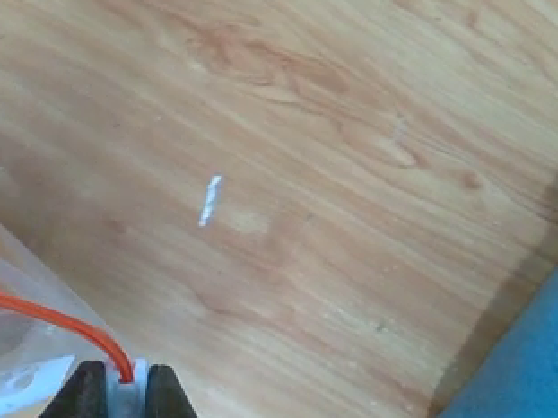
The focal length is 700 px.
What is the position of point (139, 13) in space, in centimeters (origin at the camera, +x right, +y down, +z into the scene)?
(-7.0, -9.6, 35.1)

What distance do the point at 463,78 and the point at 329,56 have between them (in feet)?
0.23

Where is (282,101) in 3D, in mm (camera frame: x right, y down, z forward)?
(1, -53, 363)

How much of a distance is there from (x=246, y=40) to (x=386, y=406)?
0.647ft

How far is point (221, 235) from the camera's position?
1.144ft

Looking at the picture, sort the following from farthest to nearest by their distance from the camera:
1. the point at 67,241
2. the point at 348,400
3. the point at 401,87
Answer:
the point at 401,87 > the point at 348,400 > the point at 67,241

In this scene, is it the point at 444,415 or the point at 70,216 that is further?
the point at 444,415

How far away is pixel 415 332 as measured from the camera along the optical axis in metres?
0.37

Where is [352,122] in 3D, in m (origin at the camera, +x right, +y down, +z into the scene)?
(0.036, -0.042, 0.371)

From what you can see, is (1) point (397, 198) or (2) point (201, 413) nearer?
(2) point (201, 413)

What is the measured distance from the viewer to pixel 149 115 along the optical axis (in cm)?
34.7

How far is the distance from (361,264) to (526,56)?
0.456 ft

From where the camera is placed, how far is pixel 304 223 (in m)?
0.36

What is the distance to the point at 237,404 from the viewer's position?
0.34 m

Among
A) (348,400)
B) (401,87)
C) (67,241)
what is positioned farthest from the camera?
(401,87)

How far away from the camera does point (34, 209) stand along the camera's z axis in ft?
1.08

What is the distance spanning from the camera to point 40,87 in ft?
1.10

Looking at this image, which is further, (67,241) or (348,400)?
(348,400)

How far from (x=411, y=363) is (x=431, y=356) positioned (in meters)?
0.01

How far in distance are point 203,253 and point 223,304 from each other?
0.03 meters

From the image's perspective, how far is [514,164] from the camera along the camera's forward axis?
1.274 feet

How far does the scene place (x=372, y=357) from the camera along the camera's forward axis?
14.16 inches

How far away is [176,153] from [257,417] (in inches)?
5.40
